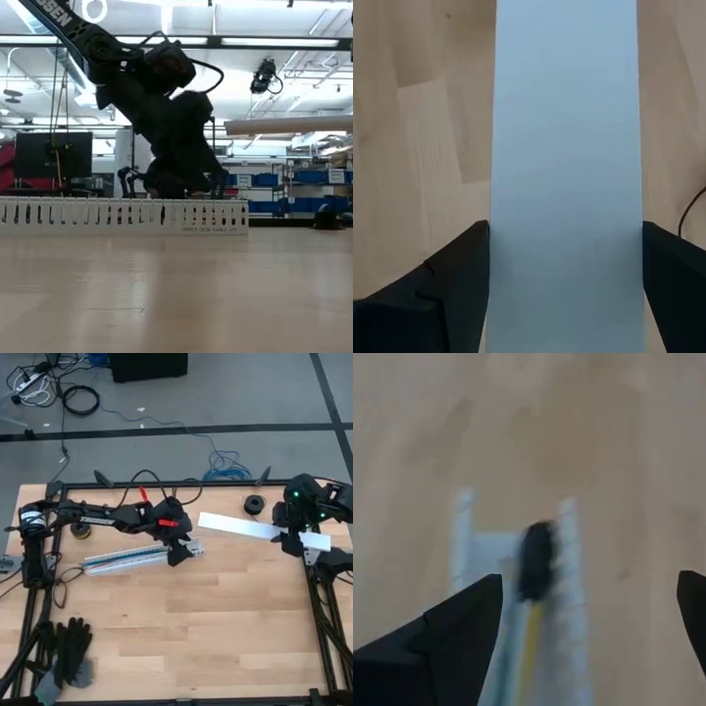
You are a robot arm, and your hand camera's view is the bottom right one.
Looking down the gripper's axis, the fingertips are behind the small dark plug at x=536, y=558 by 5.9 cm.
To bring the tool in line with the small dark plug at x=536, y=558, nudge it left.
